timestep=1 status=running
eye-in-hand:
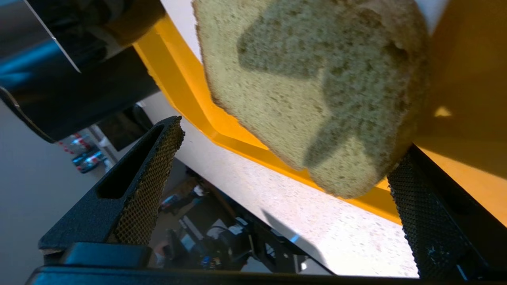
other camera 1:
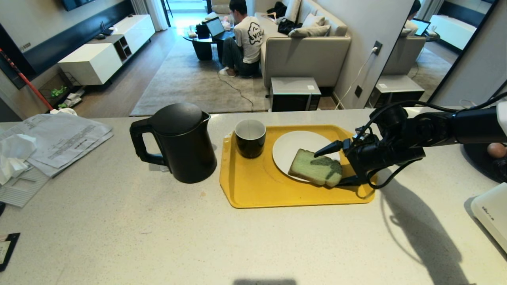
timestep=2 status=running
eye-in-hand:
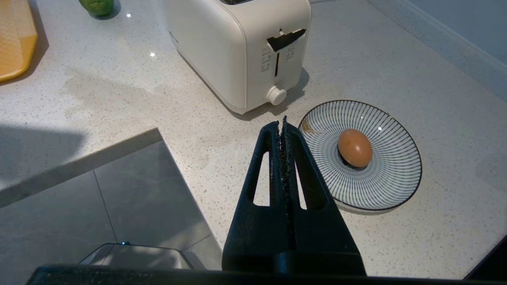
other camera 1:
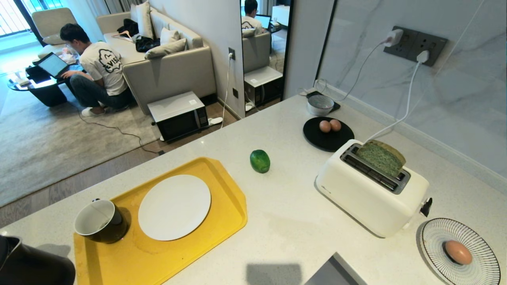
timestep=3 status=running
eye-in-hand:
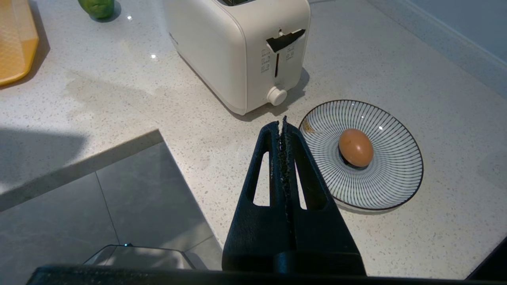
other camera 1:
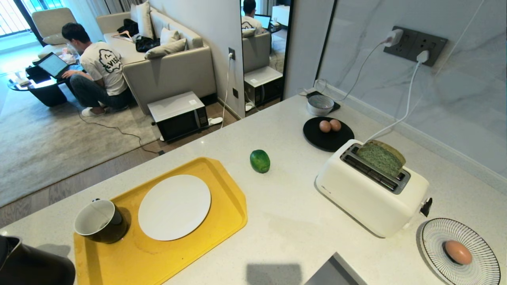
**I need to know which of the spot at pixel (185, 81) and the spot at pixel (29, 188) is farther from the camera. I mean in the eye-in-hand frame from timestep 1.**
It's the spot at pixel (29, 188).

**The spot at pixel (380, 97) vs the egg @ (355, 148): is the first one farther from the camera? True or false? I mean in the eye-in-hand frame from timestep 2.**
true

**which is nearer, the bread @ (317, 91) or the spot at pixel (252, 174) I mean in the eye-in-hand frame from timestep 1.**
Pretty sure it's the bread @ (317, 91).

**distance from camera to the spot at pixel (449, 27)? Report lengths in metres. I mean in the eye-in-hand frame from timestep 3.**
Estimated at 0.536 meters.

